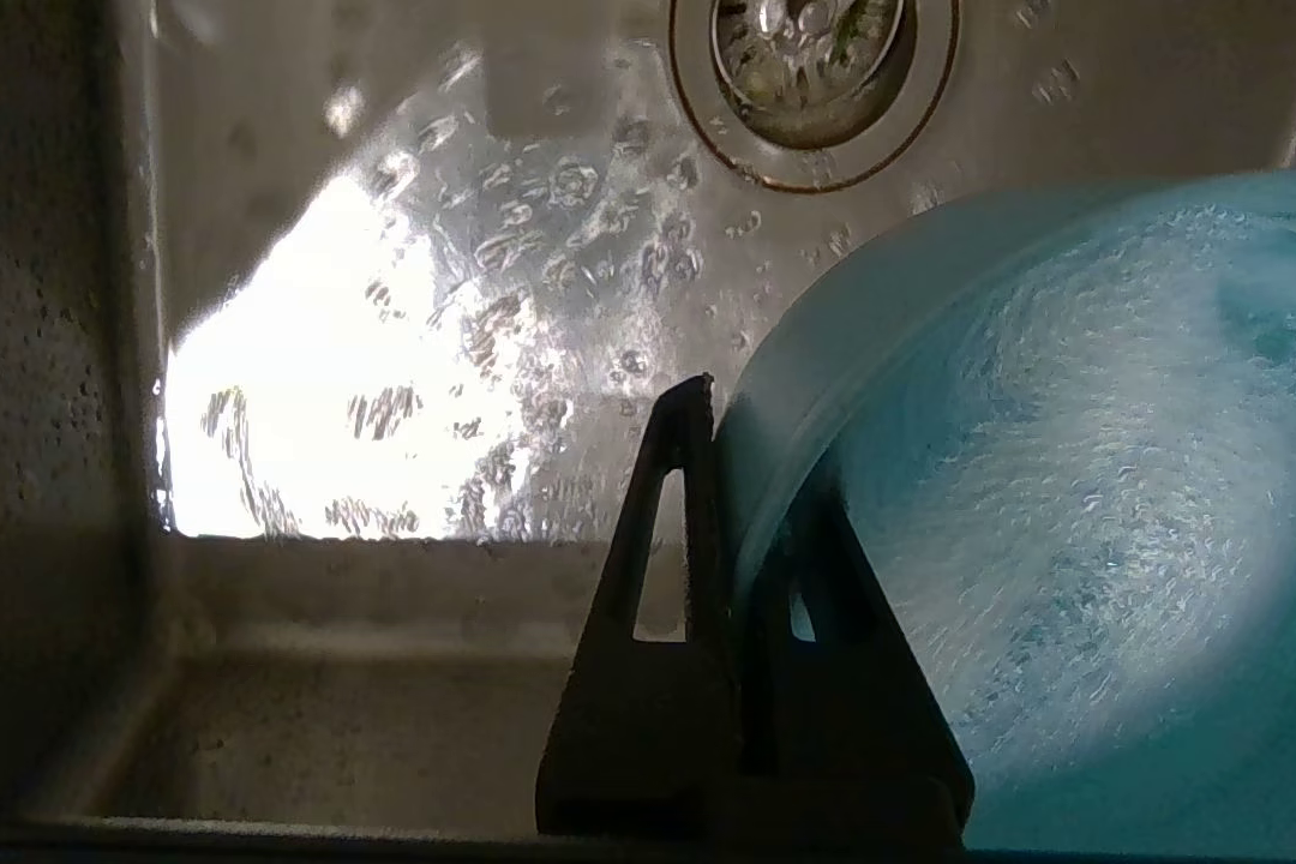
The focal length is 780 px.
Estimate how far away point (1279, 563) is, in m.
0.147
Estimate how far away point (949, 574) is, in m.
0.157
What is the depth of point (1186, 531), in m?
0.150
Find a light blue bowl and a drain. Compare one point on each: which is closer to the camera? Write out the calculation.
Light blue bowl: pixel (1078, 379), depth ≈ 13.9 cm
Drain: pixel (811, 76), depth ≈ 29.8 cm
Comparison: 13.9 < 29.8
Answer: light blue bowl
